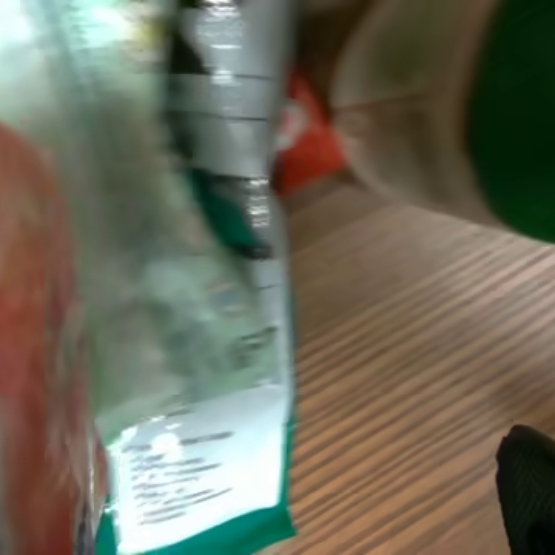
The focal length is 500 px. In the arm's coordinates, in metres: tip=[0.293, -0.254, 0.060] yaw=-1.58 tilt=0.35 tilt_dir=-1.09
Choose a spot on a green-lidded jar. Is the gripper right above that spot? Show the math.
Green-lidded jar: pixel (535, 114)
Where the gripper would land: (201, 379)
Gap right in the image ≈ 0.053 m
Gap up in the image ≈ 0.062 m
Image right, in the arm's axes = (cos(yaw), sin(yaw)) = (cos(-1.58), sin(-1.58)) = (-0.009, -1.000)
Image up, in the arm's axes = (-sin(yaw), cos(yaw)) = (1.000, -0.009)
Move = gap right × image right + gap up × image up = 0.053 × (-0.009, -1.000) + 0.062 × (1.000, -0.009) = (0.062, -0.054) m
New position = tip + move = (0.293, -0.254) + (0.062, -0.054) = (0.355, -0.308) m
Length of the move = √(0.062² + (-0.054)²) = 0.082 m
Lined up (within 0.02 m)? 0.082 ≥ 0.02, so no
